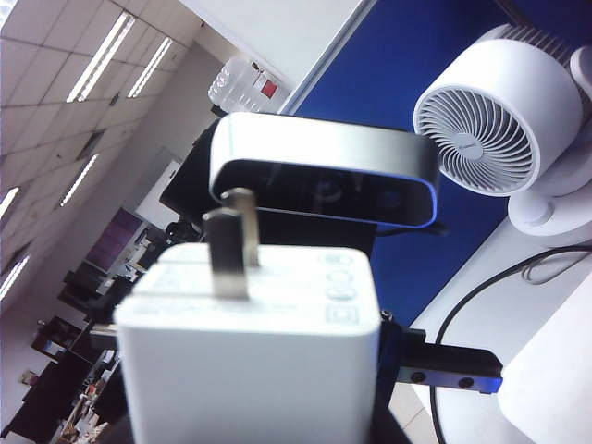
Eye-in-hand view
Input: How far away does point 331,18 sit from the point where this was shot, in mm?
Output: Point 331,18 sits about 1553 millimeters away.
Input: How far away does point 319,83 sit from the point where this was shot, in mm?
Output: Point 319,83 sits about 654 millimeters away.
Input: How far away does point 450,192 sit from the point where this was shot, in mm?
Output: Point 450,192 sits about 721 millimeters away.
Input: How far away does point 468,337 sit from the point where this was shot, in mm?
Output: Point 468,337 sits about 634 millimeters away.
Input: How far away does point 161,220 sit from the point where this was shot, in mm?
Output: Point 161,220 sits about 6303 millimeters away.
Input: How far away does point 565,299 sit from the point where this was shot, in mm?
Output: Point 565,299 sits about 536 millimeters away.
